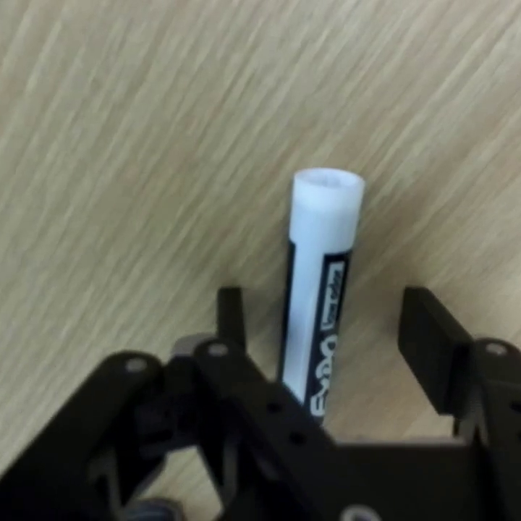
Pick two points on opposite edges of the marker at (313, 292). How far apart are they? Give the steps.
Real span: about 1.6 cm
Edge pixels: (287, 288), (343, 298)
Span in the image = sqrt((343 - 287)^2 + (298 - 288)^2) = 57 px
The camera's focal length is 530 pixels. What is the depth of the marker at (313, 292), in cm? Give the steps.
Distance = focal length * real span / span in the image = 530 * 1.6 / 57 = 14.9 cm
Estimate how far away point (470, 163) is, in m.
0.148
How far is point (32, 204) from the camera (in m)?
0.152
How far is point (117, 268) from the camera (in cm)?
16.1
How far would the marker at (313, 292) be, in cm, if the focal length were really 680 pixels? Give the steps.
Distance = focal length * real span / span in the image = 680 * 1.6 / 57 = 19.1 cm
